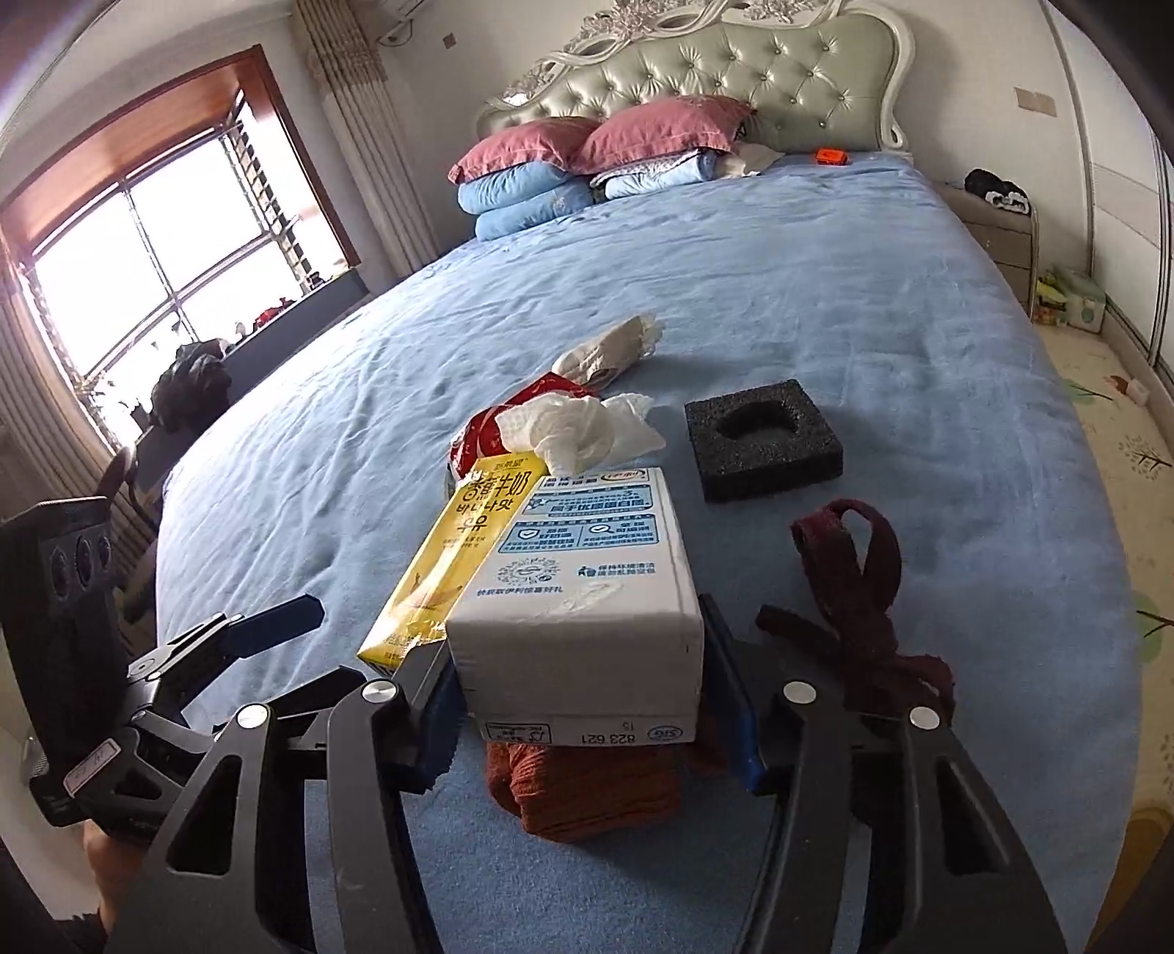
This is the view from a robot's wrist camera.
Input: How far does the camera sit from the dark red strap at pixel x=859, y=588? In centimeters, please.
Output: roughly 12.5cm
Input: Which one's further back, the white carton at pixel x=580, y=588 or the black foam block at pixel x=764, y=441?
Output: the black foam block
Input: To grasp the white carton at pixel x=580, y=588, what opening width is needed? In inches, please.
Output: roughly 2.0in
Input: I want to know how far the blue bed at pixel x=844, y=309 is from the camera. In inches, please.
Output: roughly 12.0in
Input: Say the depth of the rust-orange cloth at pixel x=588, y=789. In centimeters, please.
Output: roughly 9.8cm
